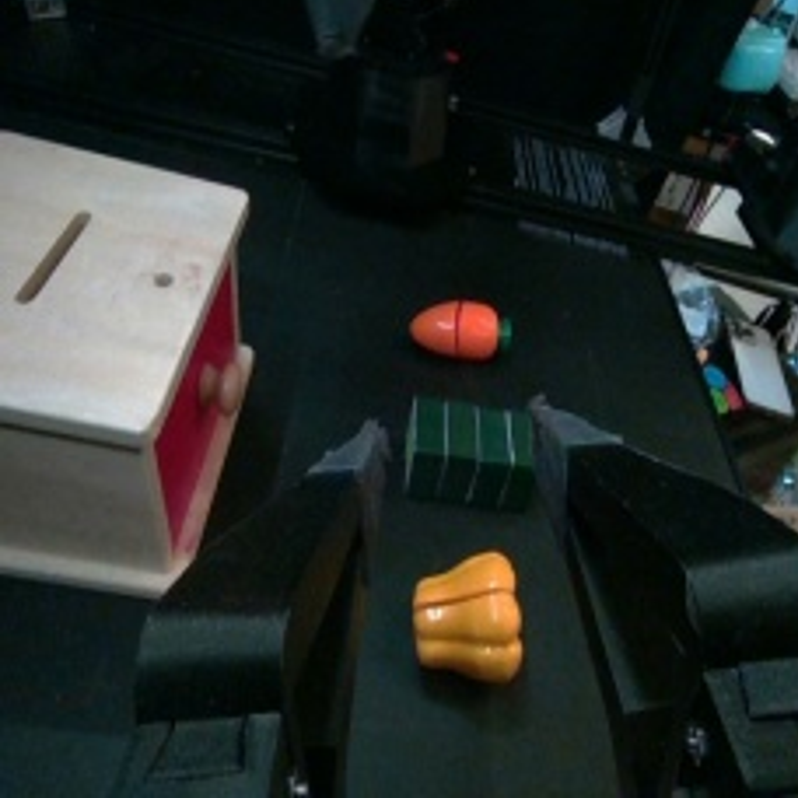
the carrot near (460, 330) length	7.8 centimetres
further back: the carrot near (460, 330) or the dark green block near (467, 449)	the carrot
depth of the table near (316, 253)	47.2 centimetres
